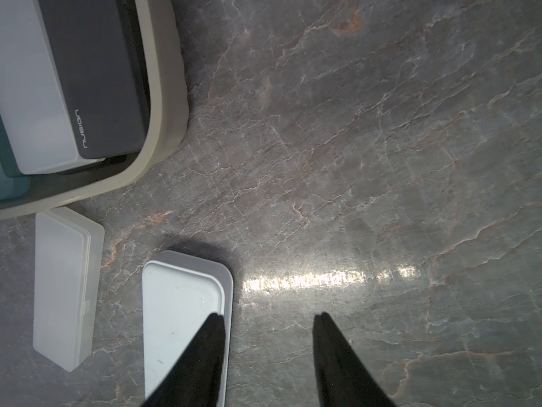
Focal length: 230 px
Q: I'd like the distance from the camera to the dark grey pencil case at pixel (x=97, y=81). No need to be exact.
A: 16 centimetres
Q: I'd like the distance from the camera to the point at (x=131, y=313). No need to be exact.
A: 28 centimetres
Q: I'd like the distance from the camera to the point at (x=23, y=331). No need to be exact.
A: 34 centimetres
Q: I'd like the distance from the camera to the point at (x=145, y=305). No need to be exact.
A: 23 centimetres
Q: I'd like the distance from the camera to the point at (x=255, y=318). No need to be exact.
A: 24 centimetres
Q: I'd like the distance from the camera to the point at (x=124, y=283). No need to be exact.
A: 27 centimetres
